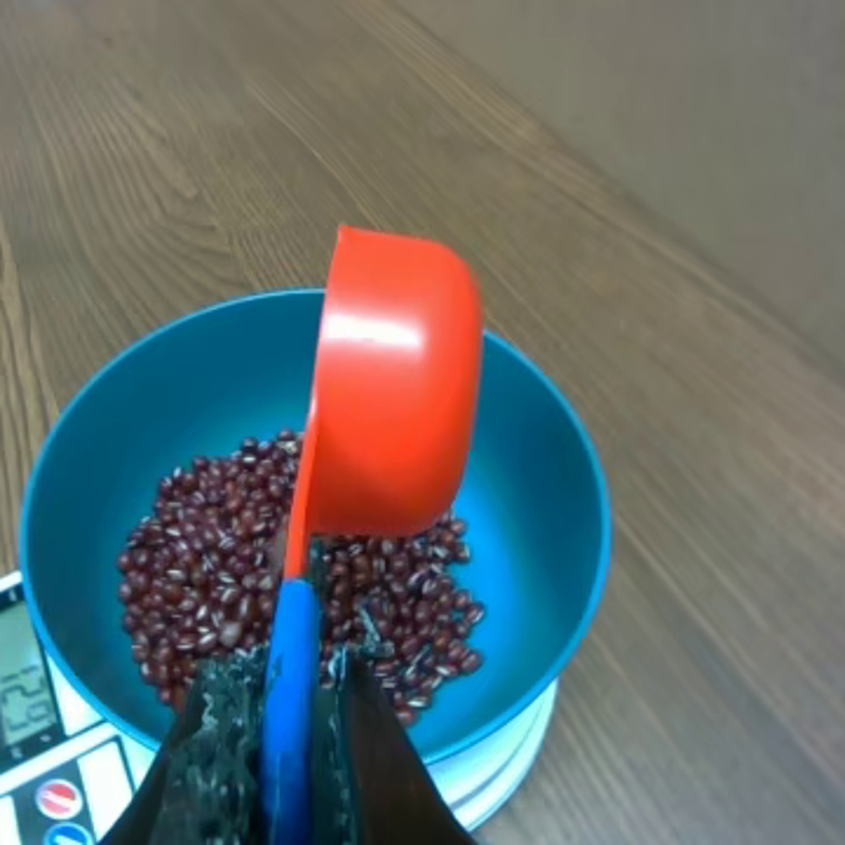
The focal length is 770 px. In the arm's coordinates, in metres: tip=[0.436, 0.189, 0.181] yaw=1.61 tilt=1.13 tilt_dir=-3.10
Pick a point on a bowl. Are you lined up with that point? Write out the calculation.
Bowl: at (203, 388)
Where the gripper would land if it went straight down: (311, 699)
Gap right in the picture ≈ -0.042 m
Gap up in the picture ≈ 0.157 m
Picture right, in the arm's axes = (cos(yaw), sin(yaw)) = (cos(1.61), sin(1.61)) = (-0.039, 0.999)
Picture up, in the arm's axes = (-sin(yaw), cos(yaw)) = (-0.999, -0.039)
Move = gap right × picture right + gap up × picture up = -0.042 × (-0.039, 0.999) + 0.157 × (-0.999, -0.039) = (-0.155, -0.048) m
Goal = tip + move = (0.436, 0.189) + (-0.155, -0.048) = (0.281, 0.141) m
Length of the move = √((-0.155)² + (-0.048)²) = 0.162 m
Lined up (within 0.02 m)? 0.162 ≥ 0.02, so no
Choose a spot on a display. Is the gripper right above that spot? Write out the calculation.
Display: at (19, 672)
Where the gripper would land if it went straight down: (311, 699)
Gap right in the picture ≈ -0.106 m
Gap up in the picture ≈ 0.071 m
Picture right, in the arm's axes = (cos(yaw), sin(yaw)) = (cos(1.61), sin(1.61)) = (-0.039, 0.999)
Picture up, in the arm's axes = (-sin(yaw), cos(yaw)) = (-0.999, -0.039)
Move = gap right × picture right + gap up × picture up = -0.106 × (-0.039, 0.999) + 0.071 × (-0.999, -0.039) = (-0.067, -0.109) m
Goal = tip + move = (0.436, 0.189) + (-0.067, -0.109) = (0.369, 0.080) m
Length of the move = √((-0.067)² + (-0.109)²) = 0.128 m
Lined up (within 0.02 m)? 0.128 ≥ 0.02, so no
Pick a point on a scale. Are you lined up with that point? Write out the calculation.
Scale: at (41, 771)
Where the gripper would land if it went straight down: (311, 699)
Gap right in the picture ≈ -0.091 m
Gap up in the picture ≈ 0.038 m (as if seen from straight overhead; perspective puts the point's pixel below the landing spot)
Picture right, in the arm's axes = (cos(yaw), sin(yaw)) = (cos(1.61), sin(1.61)) = (-0.039, 0.999)
Picture up, in the arm's axes = (-sin(yaw), cos(yaw)) = (-0.999, -0.039)
Move = gap right × picture right + gap up × picture up = -0.091 × (-0.039, 0.999) + 0.038 × (-0.999, -0.039) = (-0.034, -0.092) m
Goal = tip + move = (0.436, 0.189) + (-0.034, -0.092) = (0.402, 0.097) m
Length of the move = √((-0.034)² + (-0.092)²) = 0.098 m
Lined up (within 0.02 m)? 0.098 ≥ 0.02, so no
